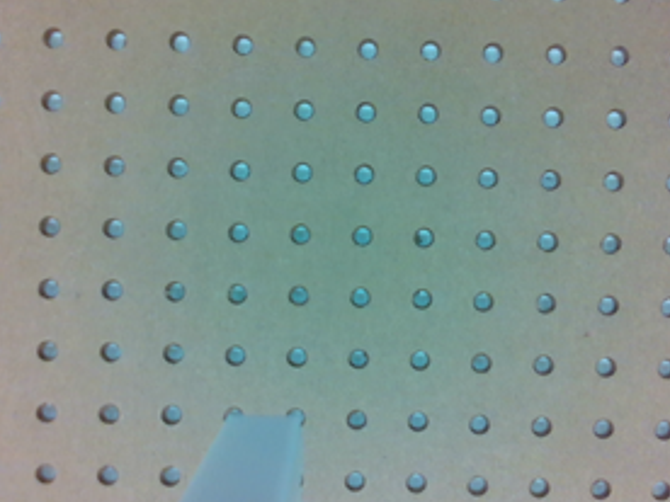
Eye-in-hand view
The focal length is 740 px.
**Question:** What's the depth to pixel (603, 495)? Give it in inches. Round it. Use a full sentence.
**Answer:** Pixel (603, 495) lies at roughly 12 in from the camera.

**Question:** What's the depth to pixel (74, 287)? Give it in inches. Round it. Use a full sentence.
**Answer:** Pixel (74, 287) lies at roughly 12 in from the camera.

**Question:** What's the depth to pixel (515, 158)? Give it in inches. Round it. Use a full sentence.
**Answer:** Pixel (515, 158) lies at roughly 12 in from the camera.

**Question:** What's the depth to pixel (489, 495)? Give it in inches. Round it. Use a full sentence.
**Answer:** Pixel (489, 495) lies at roughly 12 in from the camera.

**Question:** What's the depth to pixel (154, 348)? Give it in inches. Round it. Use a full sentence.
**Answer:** Pixel (154, 348) lies at roughly 12 in from the camera.

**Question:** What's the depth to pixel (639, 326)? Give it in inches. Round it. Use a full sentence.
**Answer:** Pixel (639, 326) lies at roughly 12 in from the camera.

